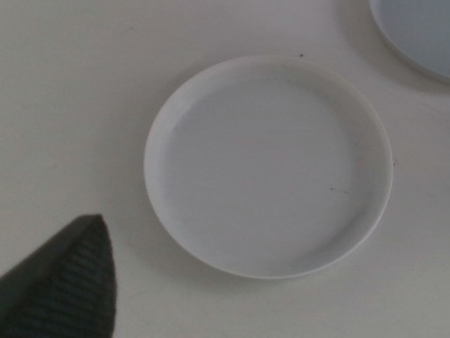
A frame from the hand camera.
gripper lateral delta to the white bowl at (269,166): 11 millimeters left
approach-axis distance from fingertips to the white bowl: 327 millimeters
